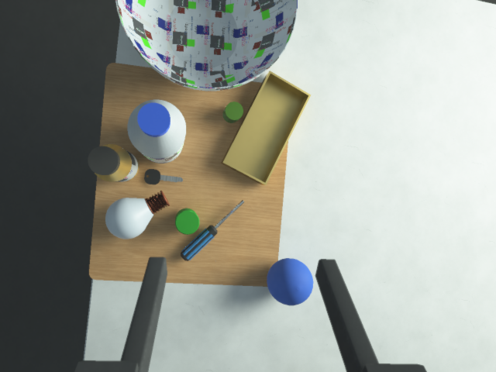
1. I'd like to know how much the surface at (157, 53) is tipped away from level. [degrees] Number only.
50
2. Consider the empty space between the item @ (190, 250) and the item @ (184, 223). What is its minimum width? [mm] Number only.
11
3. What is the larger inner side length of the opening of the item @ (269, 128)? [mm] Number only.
148
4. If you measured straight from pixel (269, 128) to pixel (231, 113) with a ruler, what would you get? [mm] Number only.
69
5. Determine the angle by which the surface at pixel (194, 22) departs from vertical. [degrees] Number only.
90
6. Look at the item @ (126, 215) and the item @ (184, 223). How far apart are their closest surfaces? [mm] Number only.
16
